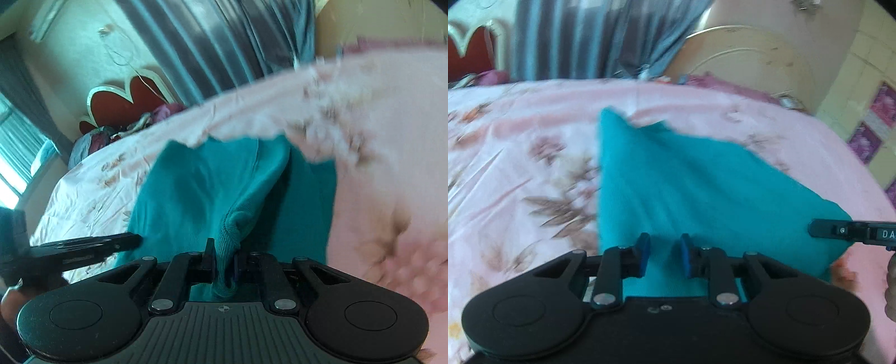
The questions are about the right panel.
| distance camera to the pink floral bedsheet at (518, 145) | 23.2 cm. |
| the surface at (573, 206) distance to camera | 20.0 cm. |
| sensor-to-surface at (811, 295) distance | 5.3 cm. |
| the surface at (505, 75) or the surface at (727, 30) farther away | The surface at (727, 30). |
